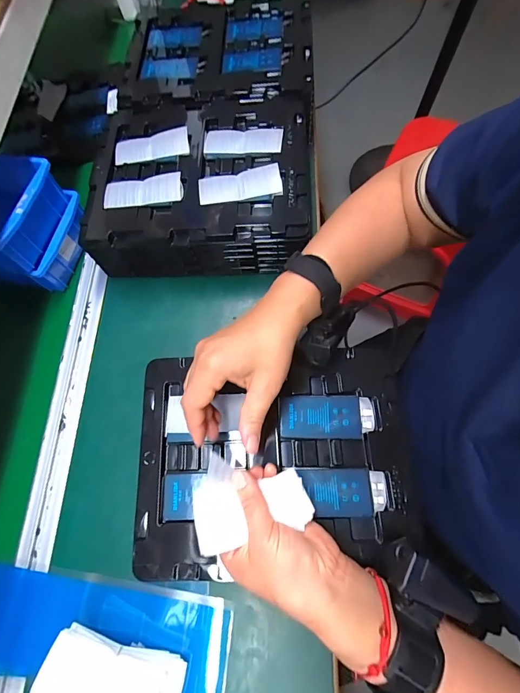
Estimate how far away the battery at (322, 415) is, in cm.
37.4
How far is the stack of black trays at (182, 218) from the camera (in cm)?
48.8
